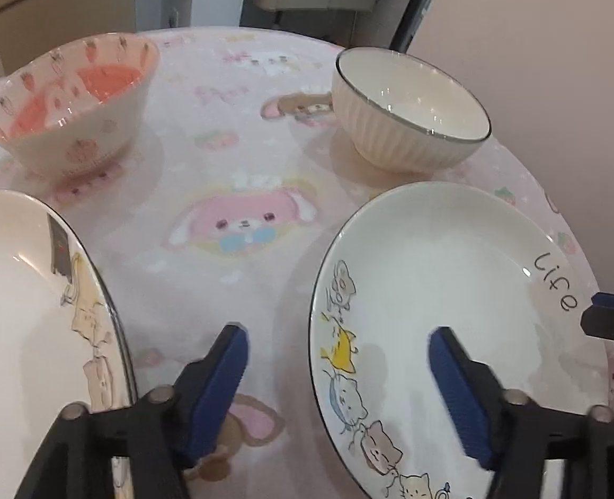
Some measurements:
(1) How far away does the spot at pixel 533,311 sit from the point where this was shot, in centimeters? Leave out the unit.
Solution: 17.7
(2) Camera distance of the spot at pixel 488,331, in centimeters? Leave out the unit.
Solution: 16.6
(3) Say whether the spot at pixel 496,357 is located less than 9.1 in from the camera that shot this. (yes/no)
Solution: Yes
